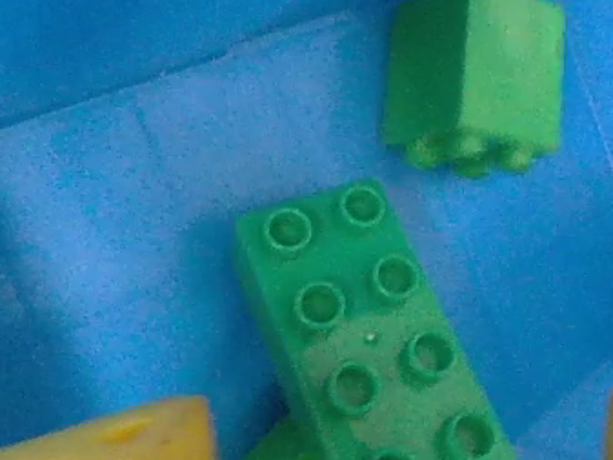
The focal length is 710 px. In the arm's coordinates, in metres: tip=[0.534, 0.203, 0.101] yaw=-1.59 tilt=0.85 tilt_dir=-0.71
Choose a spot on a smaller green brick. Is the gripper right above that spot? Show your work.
Smaller green brick: pixel (473, 70)
Spot straight below the gripper: (208, 377)
Gap right in the image ≈ 0.047 m
Gap up in the image ≈ 0.067 m
Image right, in the arm's axes = (cos(yaw), sin(yaw)) = (cos(-1.59), sin(-1.59)) = (-0.019, -1.000)
Image up, in the arm's axes = (-sin(yaw), cos(yaw)) = (1.000, -0.019)
Move = gap right × image right + gap up × image up = 0.047 × (-0.019, -1.000) + 0.067 × (1.000, -0.019) = (0.066, -0.048) m
Target = tip + move = (0.534, 0.203) + (0.066, -0.048) = (0.600, 0.155) m
Distance to move = √(0.066² + (-0.048)²) = 0.082 m
Lined up (within 0.02 m)? 0.082 ≥ 0.02, so no
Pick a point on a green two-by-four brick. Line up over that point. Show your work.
Green two-by-four brick: pixel (371, 359)
Spot straight below the gripper: (208, 377)
Gap right in the image ≈ 0.024 m
Gap up in the image ≈ 0.004 m
Image right, in the arm's axes = (cos(yaw), sin(yaw)) = (cos(-1.59), sin(-1.59)) = (-0.019, -1.000)
Image up, in the arm's axes = (-sin(yaw), cos(yaw)) = (1.000, -0.019)
Move = gap right × image right + gap up × image up = 0.024 × (-0.019, -1.000) + 0.004 × (1.000, -0.019) = (0.004, -0.024) m
Target = tip + move = (0.534, 0.203) + (0.004, -0.024) = (0.538, 0.179) m
Distance to move = √(0.004² + (-0.024)²) = 0.024 m
Already lined up (within 0.02 m)? 0.024 ≥ 0.02, so no
